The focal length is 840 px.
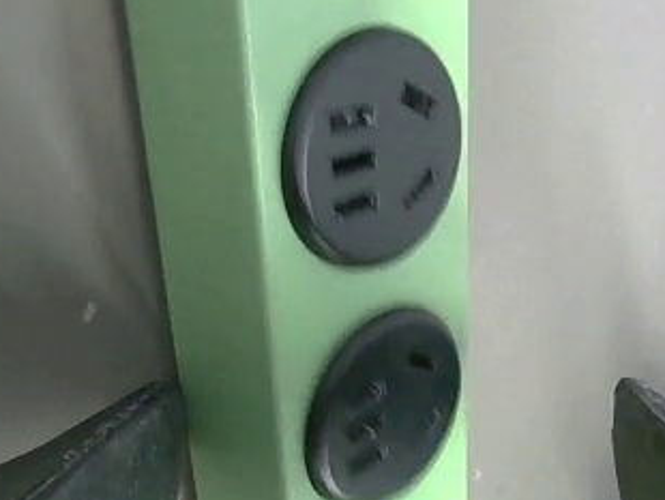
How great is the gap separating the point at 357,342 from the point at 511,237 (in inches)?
2.97

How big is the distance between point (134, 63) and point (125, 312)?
42mm

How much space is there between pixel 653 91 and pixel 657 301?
0.206ft

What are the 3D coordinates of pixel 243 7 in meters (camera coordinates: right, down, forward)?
(-0.011, -0.030, 0.108)

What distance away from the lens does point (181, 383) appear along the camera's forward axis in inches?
5.76

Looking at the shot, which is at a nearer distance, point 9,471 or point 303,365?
point 9,471

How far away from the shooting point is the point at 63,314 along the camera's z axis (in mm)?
140

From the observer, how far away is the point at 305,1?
113 mm

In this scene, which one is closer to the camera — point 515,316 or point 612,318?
point 515,316

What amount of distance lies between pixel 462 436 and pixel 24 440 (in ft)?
0.256

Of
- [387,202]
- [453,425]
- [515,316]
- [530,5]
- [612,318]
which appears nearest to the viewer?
[387,202]

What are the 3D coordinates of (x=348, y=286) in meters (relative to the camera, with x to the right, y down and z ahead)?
(0.003, 0.006, 0.131)

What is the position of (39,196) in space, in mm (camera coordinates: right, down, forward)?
(-45, -8, 133)

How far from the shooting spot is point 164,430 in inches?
5.28

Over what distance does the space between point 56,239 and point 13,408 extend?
2.9 cm

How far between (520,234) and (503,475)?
0.218 feet

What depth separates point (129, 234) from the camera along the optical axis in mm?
143

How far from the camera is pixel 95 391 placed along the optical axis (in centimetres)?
14.7

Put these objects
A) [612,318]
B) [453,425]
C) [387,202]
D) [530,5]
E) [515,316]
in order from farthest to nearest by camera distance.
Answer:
[612,318] > [515,316] > [530,5] > [453,425] > [387,202]

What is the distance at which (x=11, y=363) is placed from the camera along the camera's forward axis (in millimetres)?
138

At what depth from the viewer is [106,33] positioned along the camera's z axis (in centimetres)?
13.3

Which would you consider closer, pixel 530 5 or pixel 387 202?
pixel 387 202

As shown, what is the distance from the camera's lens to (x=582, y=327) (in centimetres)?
22.0
